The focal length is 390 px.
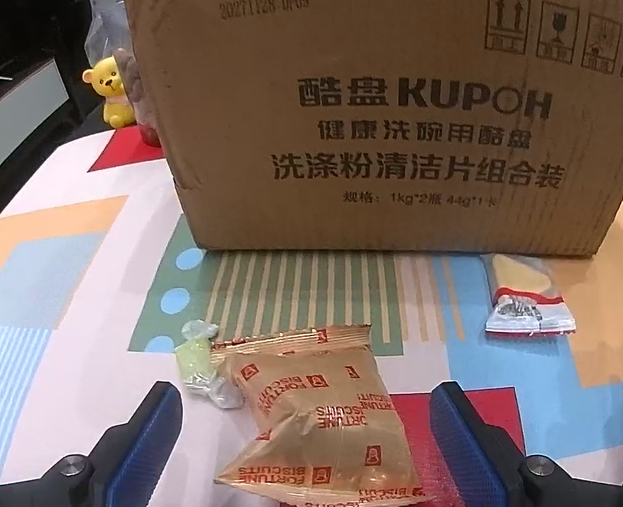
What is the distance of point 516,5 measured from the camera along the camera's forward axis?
0.106 m

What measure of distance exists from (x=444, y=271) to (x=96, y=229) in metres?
0.234

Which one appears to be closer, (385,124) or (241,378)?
(241,378)

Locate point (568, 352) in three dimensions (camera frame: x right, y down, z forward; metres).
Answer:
(0.121, 0.044, 0.152)

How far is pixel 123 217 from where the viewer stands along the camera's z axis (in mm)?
261

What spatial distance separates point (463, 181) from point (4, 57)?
1.903 metres

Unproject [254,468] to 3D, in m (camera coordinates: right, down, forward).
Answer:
(-0.016, 0.062, 0.101)

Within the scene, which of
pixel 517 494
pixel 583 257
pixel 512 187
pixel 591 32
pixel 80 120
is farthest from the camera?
pixel 80 120

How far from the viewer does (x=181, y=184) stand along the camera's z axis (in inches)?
7.13

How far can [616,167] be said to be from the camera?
0.466 feet

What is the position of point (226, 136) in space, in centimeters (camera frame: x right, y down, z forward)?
(-3.6, -5.1, 16.1)

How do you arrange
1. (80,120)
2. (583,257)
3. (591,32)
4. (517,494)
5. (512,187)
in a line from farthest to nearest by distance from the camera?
(80,120) > (583,257) > (512,187) > (591,32) > (517,494)

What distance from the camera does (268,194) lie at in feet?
0.597

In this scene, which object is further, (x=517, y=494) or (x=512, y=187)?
(x=512, y=187)

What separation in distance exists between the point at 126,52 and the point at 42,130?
135.1 centimetres

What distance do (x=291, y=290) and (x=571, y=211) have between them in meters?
0.149

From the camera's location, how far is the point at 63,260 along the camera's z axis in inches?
9.29

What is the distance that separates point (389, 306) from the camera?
183 millimetres

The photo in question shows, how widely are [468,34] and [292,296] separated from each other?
0.142m

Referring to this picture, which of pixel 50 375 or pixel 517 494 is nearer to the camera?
pixel 517 494

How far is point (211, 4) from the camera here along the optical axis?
120 mm

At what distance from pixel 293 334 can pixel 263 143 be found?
8.2 centimetres

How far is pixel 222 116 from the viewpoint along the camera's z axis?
0.154 m
